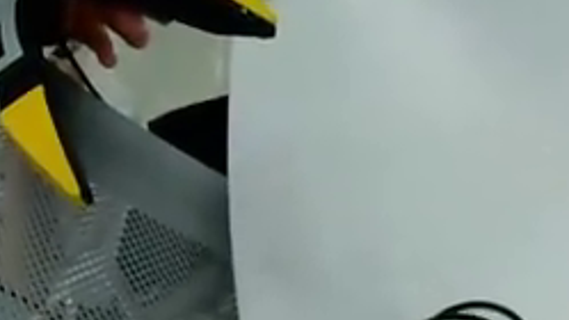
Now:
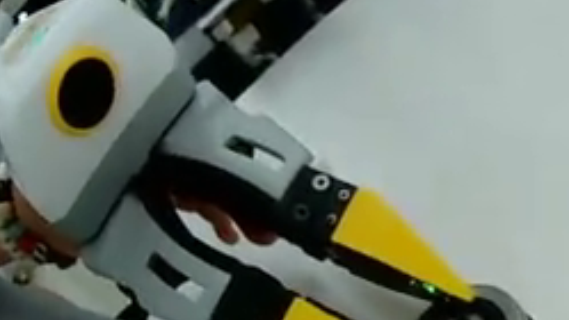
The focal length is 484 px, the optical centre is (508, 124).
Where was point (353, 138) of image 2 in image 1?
[547, 43]
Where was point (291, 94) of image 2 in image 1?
out of view
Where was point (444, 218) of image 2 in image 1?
out of view
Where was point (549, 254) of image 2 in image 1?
out of view
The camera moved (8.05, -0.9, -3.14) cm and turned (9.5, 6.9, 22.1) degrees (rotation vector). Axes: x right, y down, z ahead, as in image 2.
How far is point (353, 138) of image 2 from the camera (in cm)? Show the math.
In image 1: (547, 43)
Lens distortion: too large to triangulate
Depth ≈ 30.2 cm
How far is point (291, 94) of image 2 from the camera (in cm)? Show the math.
In image 1: out of view, so can't triangulate
Depth ≈ 43.0 cm
